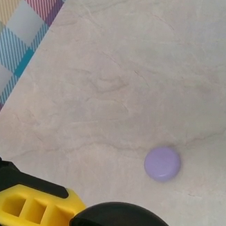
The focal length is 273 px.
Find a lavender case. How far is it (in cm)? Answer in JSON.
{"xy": [162, 163], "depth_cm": 37.3}
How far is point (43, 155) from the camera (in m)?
0.54
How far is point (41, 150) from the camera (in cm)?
54.9
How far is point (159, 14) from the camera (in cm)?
51.1
